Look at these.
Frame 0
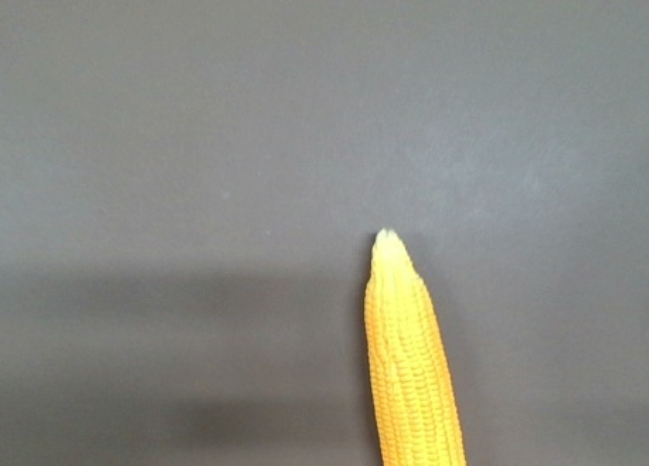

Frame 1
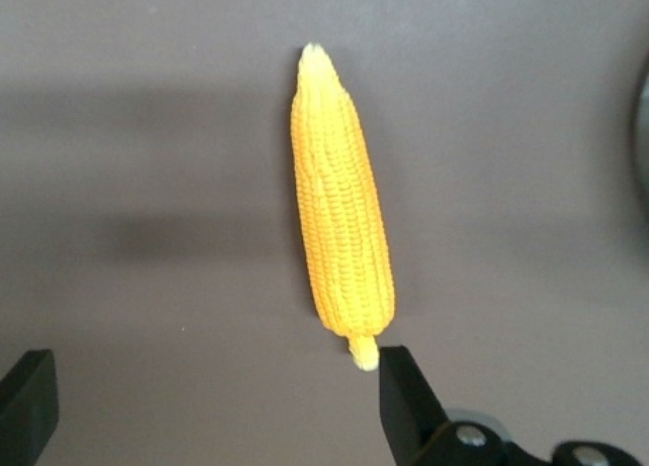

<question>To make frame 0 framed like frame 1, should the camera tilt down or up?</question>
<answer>down</answer>
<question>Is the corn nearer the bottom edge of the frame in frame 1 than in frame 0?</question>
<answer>no</answer>
